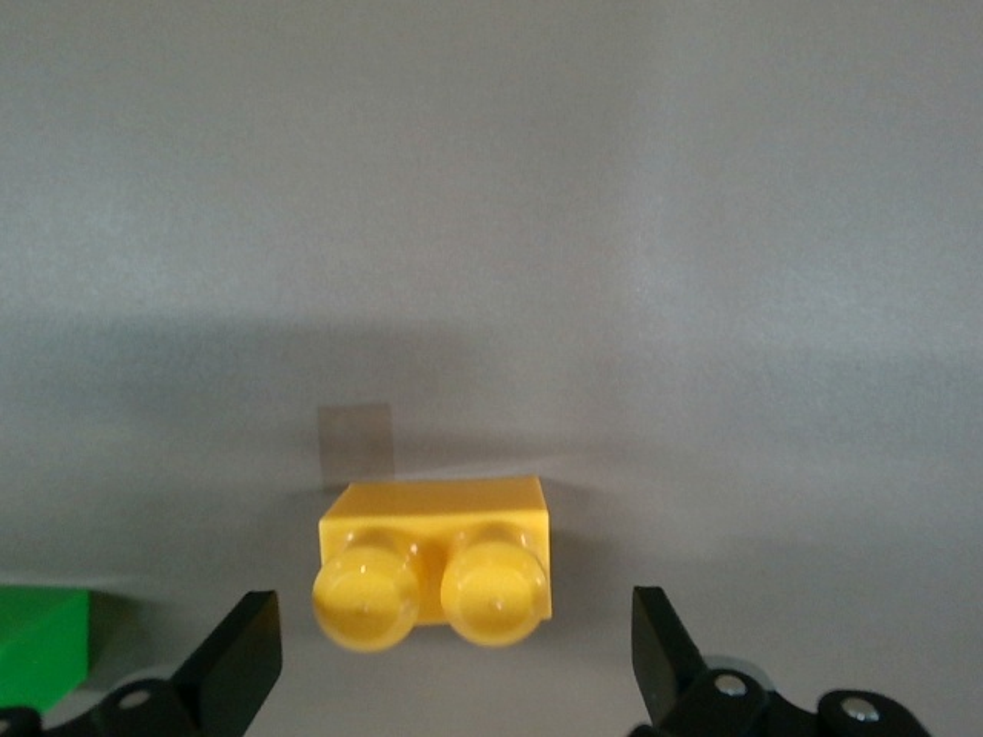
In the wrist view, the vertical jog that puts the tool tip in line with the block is 1.1 centimeters up.
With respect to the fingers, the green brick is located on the left.
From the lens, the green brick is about 17.8 centimeters away.
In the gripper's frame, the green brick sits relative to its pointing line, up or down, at 2.0 centimeters down.
